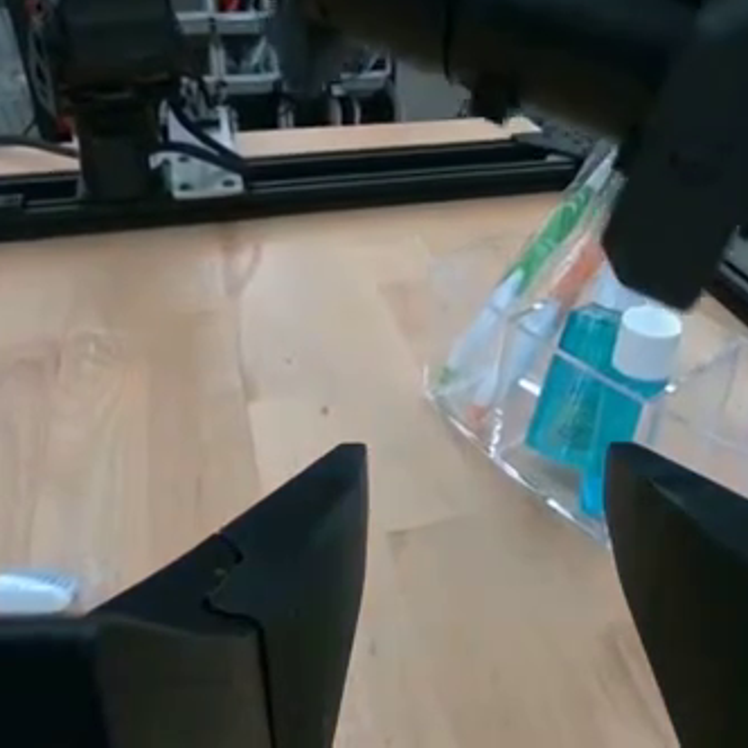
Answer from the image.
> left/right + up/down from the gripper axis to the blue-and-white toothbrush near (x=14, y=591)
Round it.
6 inches left, 5 inches down
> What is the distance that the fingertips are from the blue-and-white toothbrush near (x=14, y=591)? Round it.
9 inches
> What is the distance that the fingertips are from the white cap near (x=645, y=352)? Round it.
7 inches
